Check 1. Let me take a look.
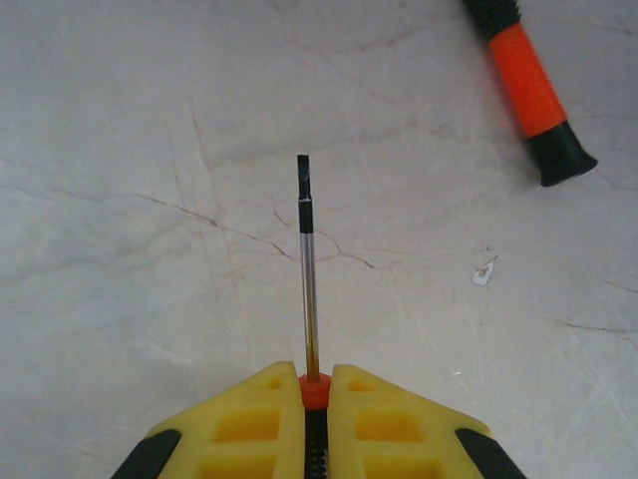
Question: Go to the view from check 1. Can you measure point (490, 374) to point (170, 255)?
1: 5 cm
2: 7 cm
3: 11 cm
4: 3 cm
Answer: 3

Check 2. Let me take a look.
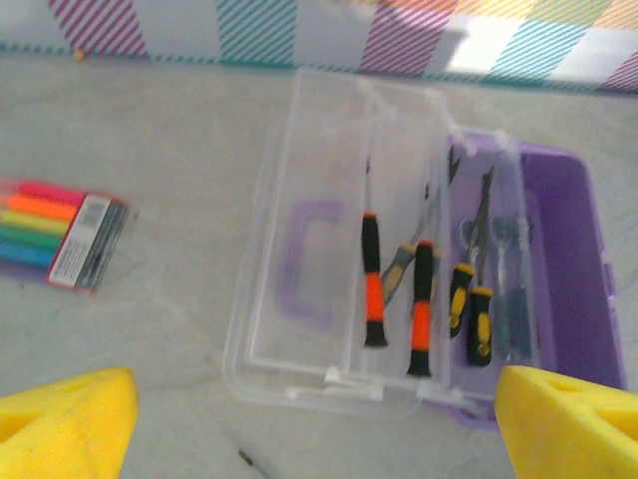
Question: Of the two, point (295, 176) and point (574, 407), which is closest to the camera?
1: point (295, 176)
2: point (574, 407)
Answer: 2

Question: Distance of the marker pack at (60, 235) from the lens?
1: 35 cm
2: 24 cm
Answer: 1

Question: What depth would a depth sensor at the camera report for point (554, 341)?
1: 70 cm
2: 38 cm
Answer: 2

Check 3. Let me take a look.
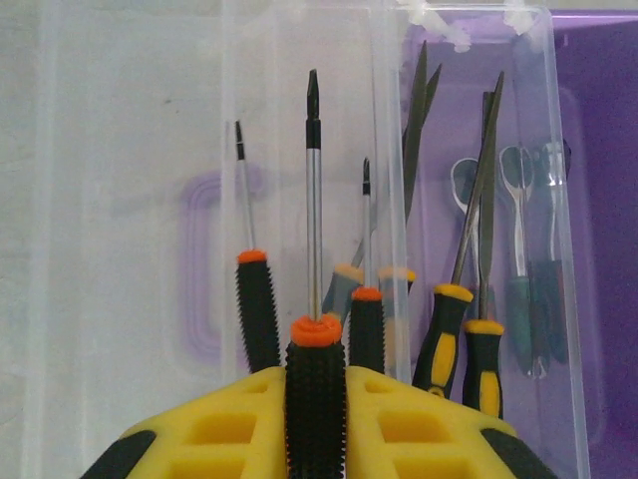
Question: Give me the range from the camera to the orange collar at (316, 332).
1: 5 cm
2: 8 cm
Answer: 2

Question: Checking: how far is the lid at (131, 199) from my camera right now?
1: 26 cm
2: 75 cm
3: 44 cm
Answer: 1

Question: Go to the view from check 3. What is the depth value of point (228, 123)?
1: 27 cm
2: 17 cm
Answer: 1

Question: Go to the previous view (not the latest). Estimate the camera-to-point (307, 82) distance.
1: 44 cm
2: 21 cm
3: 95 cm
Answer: 1

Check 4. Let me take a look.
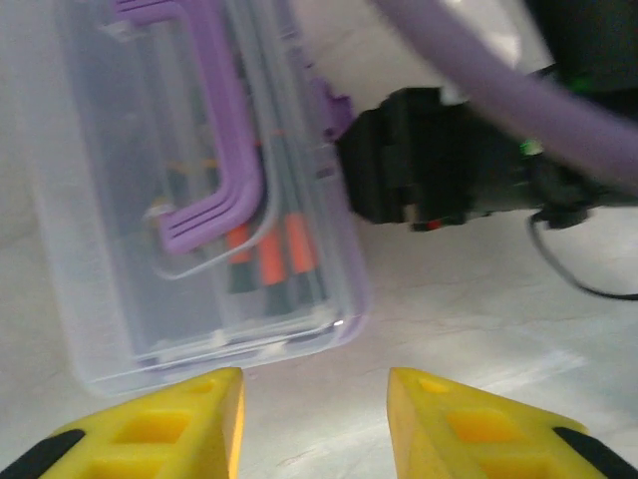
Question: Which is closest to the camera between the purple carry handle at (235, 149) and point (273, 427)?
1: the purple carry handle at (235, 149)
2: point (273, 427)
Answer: 1

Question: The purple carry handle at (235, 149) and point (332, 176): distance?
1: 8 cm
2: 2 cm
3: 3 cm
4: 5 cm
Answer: 4

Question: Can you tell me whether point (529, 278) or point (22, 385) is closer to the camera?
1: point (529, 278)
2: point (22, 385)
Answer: 1

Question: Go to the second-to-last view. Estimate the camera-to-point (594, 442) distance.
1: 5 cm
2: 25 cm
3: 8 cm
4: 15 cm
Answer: 2

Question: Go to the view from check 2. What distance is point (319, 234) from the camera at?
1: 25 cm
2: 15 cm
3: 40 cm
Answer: 3

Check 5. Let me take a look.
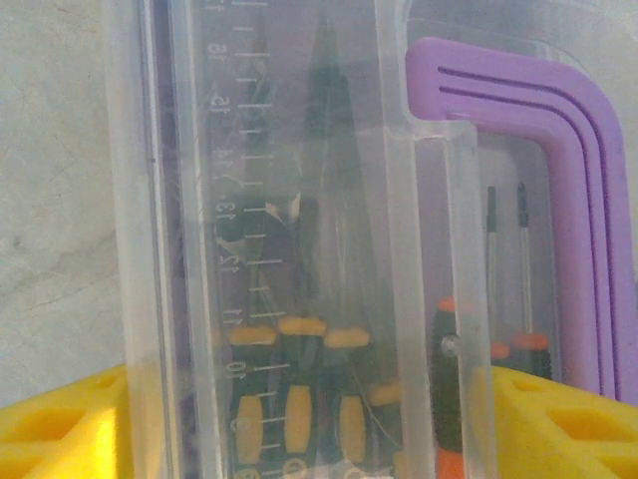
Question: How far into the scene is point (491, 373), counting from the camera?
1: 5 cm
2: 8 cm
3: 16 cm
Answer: 2

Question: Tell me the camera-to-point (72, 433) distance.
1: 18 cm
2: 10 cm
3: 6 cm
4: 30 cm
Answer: 3

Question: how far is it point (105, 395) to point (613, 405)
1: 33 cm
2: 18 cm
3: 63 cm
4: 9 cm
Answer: 4

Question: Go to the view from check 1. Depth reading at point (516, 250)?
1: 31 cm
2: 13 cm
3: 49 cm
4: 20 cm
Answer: 2

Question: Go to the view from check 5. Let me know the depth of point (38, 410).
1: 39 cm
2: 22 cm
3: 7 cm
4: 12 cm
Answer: 3

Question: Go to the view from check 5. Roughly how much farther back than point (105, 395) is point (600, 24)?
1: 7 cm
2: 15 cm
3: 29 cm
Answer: 2

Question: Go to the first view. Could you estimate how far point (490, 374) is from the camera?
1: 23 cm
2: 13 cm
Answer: 2

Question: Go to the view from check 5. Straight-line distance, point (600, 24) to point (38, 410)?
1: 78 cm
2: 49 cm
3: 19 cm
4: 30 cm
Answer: 4

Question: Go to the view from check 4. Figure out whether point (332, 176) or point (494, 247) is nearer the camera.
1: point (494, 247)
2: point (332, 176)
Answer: 2

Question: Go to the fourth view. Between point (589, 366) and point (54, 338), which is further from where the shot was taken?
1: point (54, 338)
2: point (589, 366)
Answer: 1

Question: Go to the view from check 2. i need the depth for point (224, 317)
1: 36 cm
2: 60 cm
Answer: 1

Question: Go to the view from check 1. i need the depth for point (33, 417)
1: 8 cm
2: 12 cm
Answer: 2

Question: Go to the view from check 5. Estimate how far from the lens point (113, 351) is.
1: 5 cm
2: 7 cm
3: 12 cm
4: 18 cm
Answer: 4

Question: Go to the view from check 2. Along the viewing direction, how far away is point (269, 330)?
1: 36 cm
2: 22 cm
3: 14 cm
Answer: 1

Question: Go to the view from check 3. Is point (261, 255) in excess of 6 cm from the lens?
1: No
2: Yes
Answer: 2

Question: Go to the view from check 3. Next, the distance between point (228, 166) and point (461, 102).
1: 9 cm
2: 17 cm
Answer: 2

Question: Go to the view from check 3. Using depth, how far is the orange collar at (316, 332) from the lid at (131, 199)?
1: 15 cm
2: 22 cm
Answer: 2

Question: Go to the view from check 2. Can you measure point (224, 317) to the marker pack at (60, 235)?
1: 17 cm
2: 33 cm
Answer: 1

